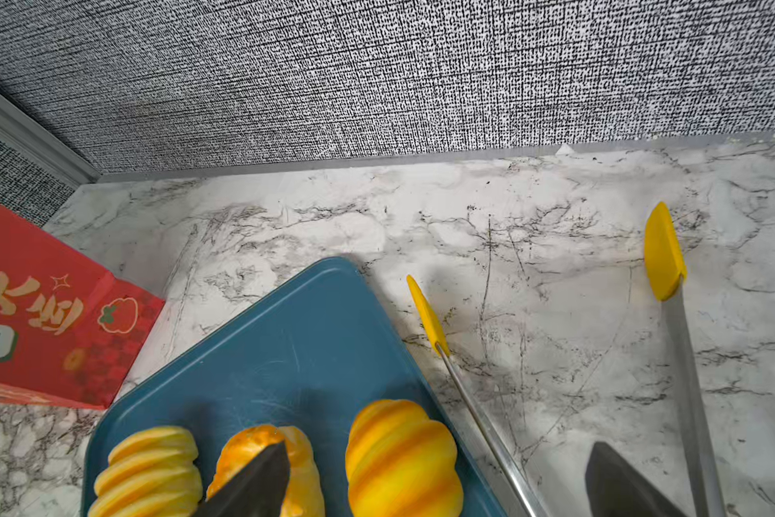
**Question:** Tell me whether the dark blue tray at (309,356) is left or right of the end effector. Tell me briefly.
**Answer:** Left, as far as I can tell.

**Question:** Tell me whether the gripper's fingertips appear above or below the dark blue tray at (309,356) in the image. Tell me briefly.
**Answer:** In the image, the gripper's fingertips are below the dark blue tray at (309,356).

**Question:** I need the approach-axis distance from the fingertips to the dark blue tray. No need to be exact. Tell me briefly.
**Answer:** 6 inches ahead.

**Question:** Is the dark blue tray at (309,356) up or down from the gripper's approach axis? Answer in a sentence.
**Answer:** Shift down.

